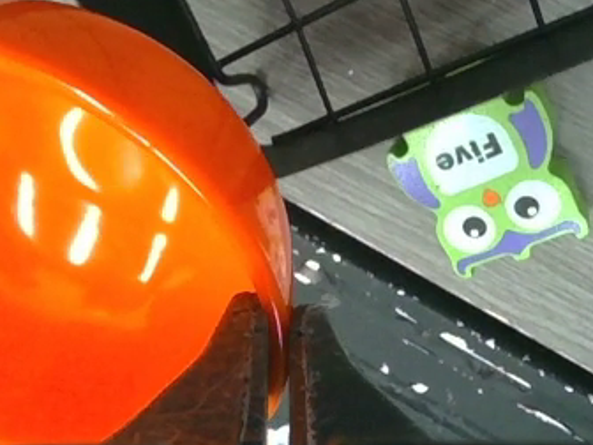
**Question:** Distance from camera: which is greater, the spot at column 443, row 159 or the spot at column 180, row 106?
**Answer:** I think the spot at column 443, row 159.

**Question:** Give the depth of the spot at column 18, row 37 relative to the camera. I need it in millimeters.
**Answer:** Roughly 117 mm from the viewpoint.

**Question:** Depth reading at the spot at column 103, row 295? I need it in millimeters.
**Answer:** I'd say 186 mm.

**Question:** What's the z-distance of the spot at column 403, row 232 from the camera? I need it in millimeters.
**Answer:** Approximately 291 mm.

